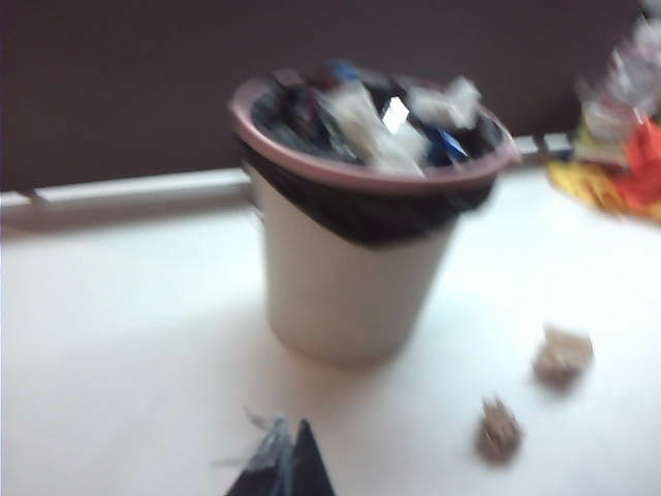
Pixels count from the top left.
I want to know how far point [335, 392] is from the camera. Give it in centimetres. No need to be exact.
approximately 49 cm
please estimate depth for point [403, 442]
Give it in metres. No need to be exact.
approximately 0.45 m
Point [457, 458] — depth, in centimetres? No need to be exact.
approximately 44 cm
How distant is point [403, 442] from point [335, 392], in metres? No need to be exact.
approximately 0.08 m
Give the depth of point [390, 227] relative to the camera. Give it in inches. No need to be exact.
approximately 15 in
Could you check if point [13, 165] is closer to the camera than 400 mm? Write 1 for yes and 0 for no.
0
